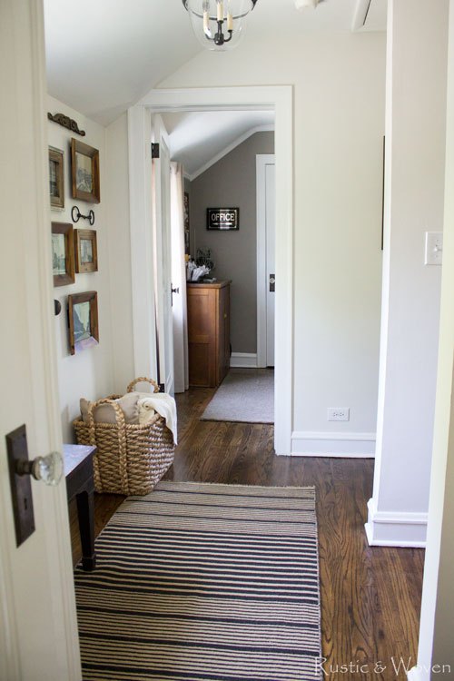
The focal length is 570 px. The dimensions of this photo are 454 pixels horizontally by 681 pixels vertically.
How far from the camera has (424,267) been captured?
2223mm

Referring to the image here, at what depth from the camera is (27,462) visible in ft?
2.84

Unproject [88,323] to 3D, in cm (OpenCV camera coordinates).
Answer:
(-74, -9, 304)

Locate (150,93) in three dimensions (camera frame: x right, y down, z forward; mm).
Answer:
(-440, -1413, 3244)

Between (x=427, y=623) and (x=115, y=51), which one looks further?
(x=115, y=51)

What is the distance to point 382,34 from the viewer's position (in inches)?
123

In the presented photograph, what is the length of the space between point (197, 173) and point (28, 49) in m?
5.09

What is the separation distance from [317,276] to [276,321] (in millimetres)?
360

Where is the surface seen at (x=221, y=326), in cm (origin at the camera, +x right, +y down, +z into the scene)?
(-6, -13, 529)

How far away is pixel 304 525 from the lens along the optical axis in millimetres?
2611

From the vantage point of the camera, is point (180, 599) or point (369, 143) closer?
point (180, 599)

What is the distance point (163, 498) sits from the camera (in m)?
2.88

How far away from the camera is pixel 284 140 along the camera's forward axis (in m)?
3.23

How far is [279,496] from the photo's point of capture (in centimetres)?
293

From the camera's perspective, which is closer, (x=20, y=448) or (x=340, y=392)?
(x=20, y=448)

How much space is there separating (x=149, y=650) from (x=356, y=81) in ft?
9.74

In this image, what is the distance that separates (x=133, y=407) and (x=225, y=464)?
0.75 m

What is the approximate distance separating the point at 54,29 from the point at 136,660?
7.42 feet

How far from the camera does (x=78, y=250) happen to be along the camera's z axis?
2873 millimetres

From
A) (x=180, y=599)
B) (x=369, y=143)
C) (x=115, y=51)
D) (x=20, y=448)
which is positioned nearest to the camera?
(x=20, y=448)

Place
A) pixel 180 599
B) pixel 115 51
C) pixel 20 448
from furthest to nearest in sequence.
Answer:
pixel 115 51, pixel 180 599, pixel 20 448

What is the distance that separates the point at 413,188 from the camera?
7.20 ft

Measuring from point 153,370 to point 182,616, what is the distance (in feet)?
5.77
